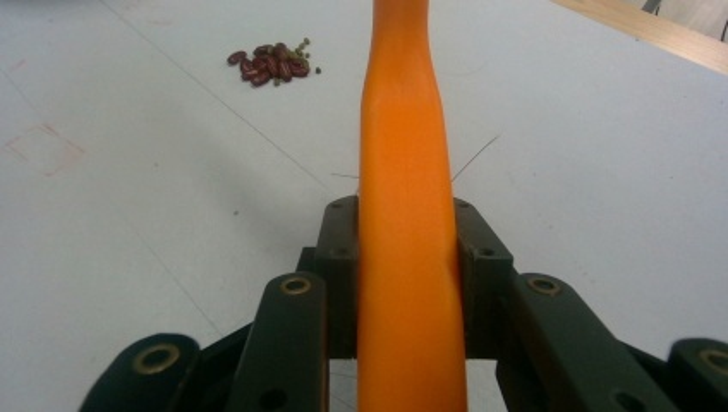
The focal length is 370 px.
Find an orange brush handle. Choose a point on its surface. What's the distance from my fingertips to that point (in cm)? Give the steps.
Where the fingertips would meet: pixel (392, 227), depth ≈ 11.2 cm
Orange brush handle: pixel (411, 356), depth ≈ 7.4 cm
Ahead = object depth − fingertip depth = 7.4 − 11.2 = -3.8 cm
Right of the fingertips ≈ 0.1 cm
Down from the fingertips ≈ 2.3 cm
Total distance = √(ahead² + right² + down²) = √((-3.8)² + 0.1² + 2.3²) = 4.4 cm
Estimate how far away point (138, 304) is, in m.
0.178
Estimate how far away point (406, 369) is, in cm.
7.3
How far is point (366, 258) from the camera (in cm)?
8.5
